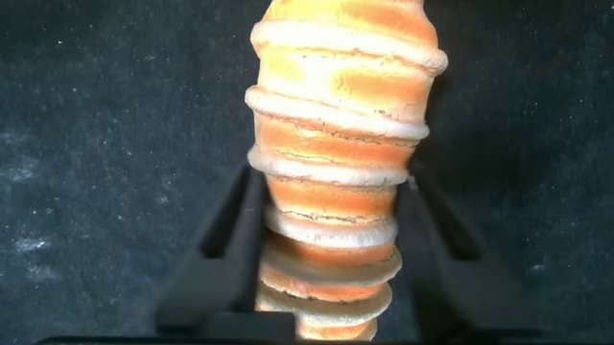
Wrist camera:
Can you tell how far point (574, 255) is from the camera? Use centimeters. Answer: 13.2 centimeters
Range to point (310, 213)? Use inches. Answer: 4.2 inches
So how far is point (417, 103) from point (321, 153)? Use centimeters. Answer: 3.7 centimeters
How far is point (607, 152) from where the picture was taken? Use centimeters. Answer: 11.8 centimeters
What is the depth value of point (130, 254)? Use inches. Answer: 5.6 inches
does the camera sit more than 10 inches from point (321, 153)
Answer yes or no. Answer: no
